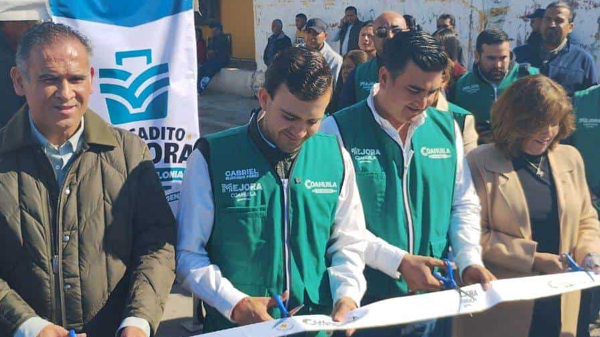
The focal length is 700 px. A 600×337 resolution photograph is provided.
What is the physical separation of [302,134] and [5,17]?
241 cm

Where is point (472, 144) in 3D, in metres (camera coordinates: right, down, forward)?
(0.93, -0.13, 3.74)

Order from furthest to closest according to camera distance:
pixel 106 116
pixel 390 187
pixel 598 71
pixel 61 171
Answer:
pixel 598 71
pixel 106 116
pixel 390 187
pixel 61 171

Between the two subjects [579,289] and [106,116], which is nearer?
[579,289]

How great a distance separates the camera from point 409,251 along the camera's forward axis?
2952mm

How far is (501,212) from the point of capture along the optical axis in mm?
3119

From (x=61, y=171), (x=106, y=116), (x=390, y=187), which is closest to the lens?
(x=61, y=171)

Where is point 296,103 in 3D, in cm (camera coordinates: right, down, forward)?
(-1, -22, 241)

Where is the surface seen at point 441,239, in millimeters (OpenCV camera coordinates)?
(615, 310, 3034)

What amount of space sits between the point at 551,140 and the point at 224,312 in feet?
5.62

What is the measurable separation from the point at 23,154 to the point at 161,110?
73.7 inches

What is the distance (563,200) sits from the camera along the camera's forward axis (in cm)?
313

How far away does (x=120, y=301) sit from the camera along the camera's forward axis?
2.56 m

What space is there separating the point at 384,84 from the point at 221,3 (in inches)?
687

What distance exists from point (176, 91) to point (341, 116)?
1543 millimetres

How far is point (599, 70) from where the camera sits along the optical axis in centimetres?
990

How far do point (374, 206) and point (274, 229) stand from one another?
60cm

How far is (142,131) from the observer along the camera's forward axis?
420cm

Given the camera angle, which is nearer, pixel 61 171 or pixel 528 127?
pixel 61 171

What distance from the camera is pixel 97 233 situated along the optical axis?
96.0 inches

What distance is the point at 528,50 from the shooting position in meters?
6.93

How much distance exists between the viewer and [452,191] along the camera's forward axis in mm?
3035
